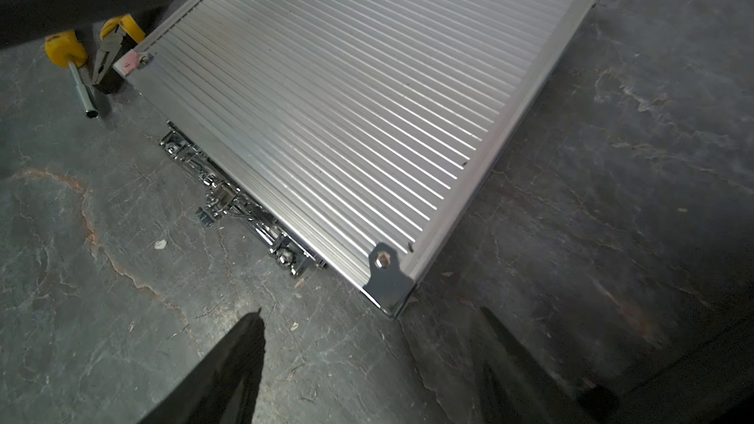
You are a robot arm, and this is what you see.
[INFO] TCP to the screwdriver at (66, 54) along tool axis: 0.210 m.
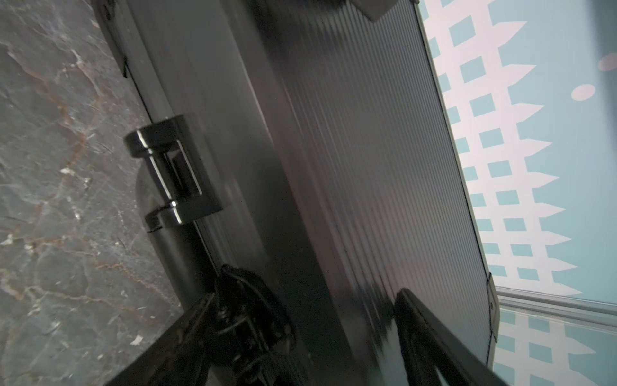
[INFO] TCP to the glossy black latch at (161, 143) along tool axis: 0.011 m.
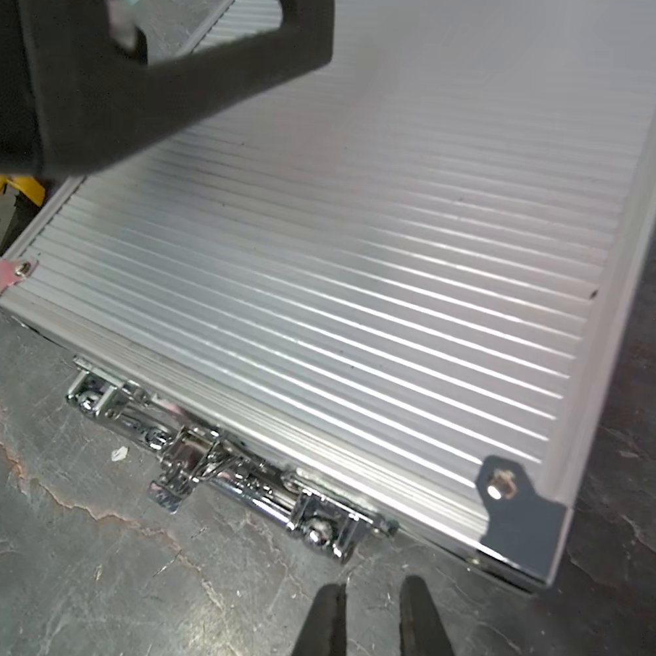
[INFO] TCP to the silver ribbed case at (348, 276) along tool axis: 0.064 m.
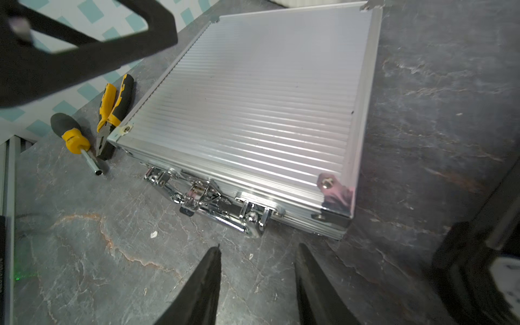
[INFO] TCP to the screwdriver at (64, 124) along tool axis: 0.220 m.
